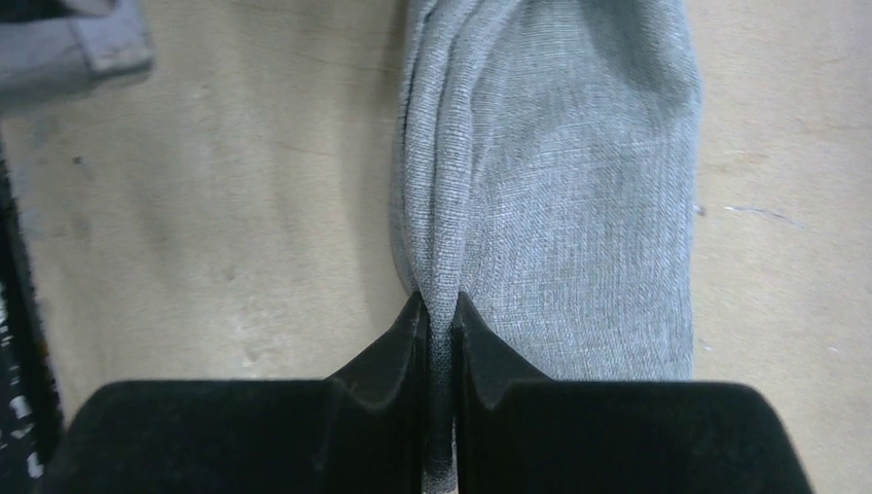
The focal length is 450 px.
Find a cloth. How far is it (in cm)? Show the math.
Location: (549, 129)
Edge pixels: (393, 245), (690, 245)
Apparent size = 690 - 393 = 297 px
Real size ≈ 10.8 cm
Depth = focal length · real size / apparent size = 450 · 10.8 / 297 = 16.4 cm
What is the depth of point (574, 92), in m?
0.157
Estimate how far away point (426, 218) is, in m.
0.130
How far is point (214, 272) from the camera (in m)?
0.156
